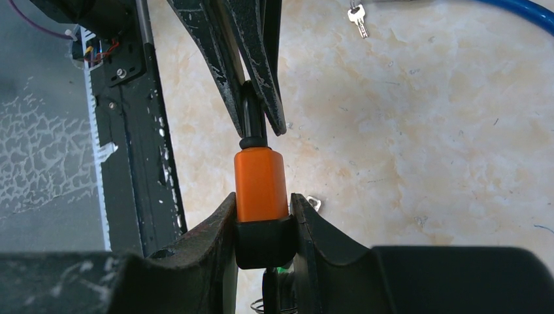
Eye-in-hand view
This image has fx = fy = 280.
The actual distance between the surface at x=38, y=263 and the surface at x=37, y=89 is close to 61.2 centimetres.
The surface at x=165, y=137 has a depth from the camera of 39.0 centimetres.
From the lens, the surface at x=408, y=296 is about 3.1 centimetres away.
